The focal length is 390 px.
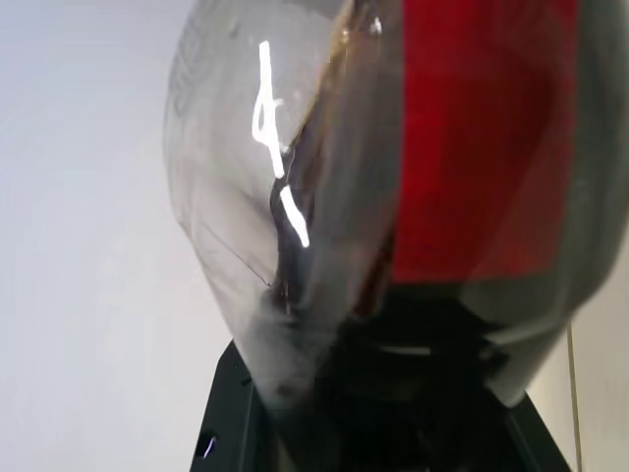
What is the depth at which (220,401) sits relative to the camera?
72 mm

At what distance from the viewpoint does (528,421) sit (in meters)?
0.074

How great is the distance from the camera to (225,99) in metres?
0.252

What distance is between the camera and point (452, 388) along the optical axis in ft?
0.210

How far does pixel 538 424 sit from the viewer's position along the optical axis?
74 millimetres

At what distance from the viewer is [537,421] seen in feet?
0.244
